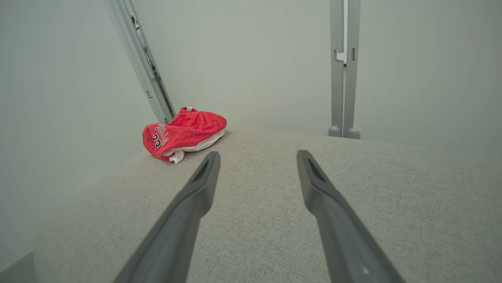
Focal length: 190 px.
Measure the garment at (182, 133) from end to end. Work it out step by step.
Actual size ≈ 20.5 cm
Edge pixels: (148, 151), (219, 115)
Apparent size = √((219 - 148)² + (151 - 115)²) = 80 px
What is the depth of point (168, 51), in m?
1.037
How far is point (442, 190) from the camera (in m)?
0.243
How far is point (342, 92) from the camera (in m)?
0.655
